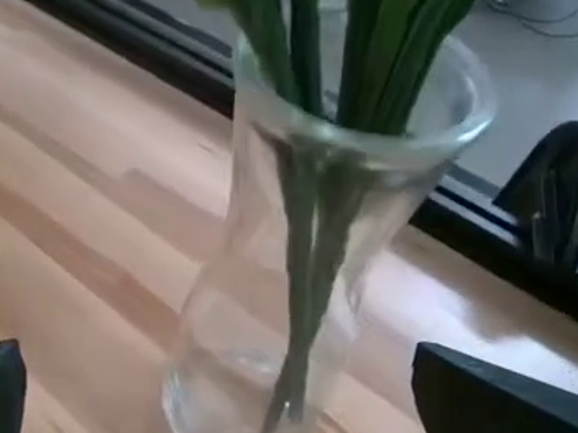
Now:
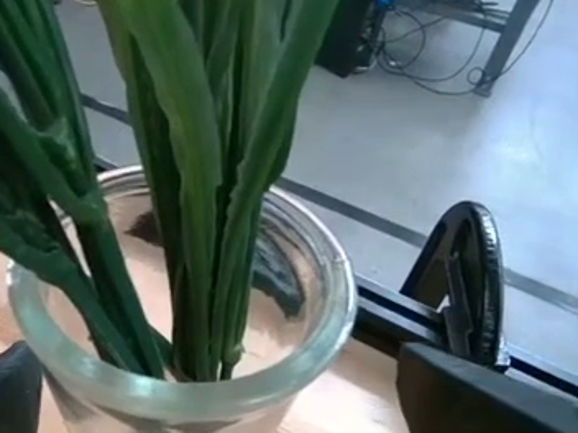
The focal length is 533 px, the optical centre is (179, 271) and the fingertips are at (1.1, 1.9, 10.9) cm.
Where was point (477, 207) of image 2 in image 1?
out of view
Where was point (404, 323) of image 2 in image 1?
[493, 229]
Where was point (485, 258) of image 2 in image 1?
out of view
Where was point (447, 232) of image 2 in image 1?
[547, 151]
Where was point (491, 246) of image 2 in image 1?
out of view
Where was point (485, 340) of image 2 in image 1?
[570, 250]
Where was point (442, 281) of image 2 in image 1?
[535, 195]
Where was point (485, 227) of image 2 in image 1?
out of view
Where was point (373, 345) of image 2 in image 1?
[456, 248]
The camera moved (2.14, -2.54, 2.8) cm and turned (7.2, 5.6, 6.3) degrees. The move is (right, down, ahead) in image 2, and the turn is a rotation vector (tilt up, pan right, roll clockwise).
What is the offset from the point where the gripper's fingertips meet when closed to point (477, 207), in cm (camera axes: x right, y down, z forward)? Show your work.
Match in image 1: out of view, so can't triangulate
Estimated depth ≈ 24.8 cm
Right of the camera = (x - centre x) * depth / focal length = (477 - 179) * 24.8 / 533 = 13.9 cm
Down from the camera = (y - centre y) * depth / focal length = (207 - 271) * 24.8 / 533 = -3.0 cm
From the fingertips = (right, down, depth) - fingertips = (13.9, -3.0, 24.8) - (1.1, 1.9, 10.9) = (12.8, -4.9, 13.9) cm
Is that point where the fingertips would close? no
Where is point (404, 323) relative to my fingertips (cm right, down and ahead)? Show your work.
Match in image 1: (493, 229)
Lens distortion: small
Corrected for the turn = (493, 229) rotated by (-7.2, -5.6, -6.3) degrees = (423, 267)
Parallax in y = 267 - 323 = -56 px
Pixels from centre = 267 - 271 = -4 px
Depth = (focal length * move down - pixels from centre * move ahead) / parallax = (533 * (-2.54) - (-4) * 2.8) / (-56) = (-1353.82 - (-11.2)) / (-56) = -1342.62 / (-56) = 24.0 cm
Right of the camera = (x - centre x) * depth / focal length = (404 - 179) * 24.0 / 533 = 10.1 cm
Down from the camera = (y - centre y) * depth / focal length = (323 - 271) * 24.0 / 533 = 2.3 cm
From the fingertips = (right, down, depth) - fingertips = (10.1, 2.3, 24.0) - (1.1, 1.9, 10.9) = (9.0, 0.4, 13.1) cm
Is that point where the fingertips would close? no
